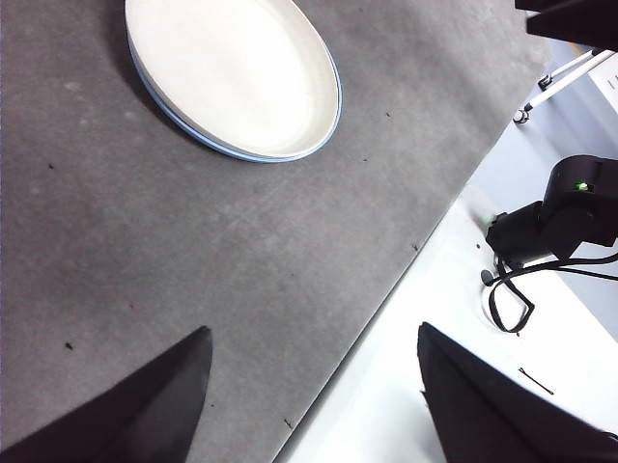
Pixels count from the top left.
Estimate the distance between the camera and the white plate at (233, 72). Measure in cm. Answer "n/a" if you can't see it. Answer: roughly 40.5 centimeters
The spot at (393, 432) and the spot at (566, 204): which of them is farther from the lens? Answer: the spot at (566, 204)
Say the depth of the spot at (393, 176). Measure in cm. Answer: roughly 47.9 centimeters
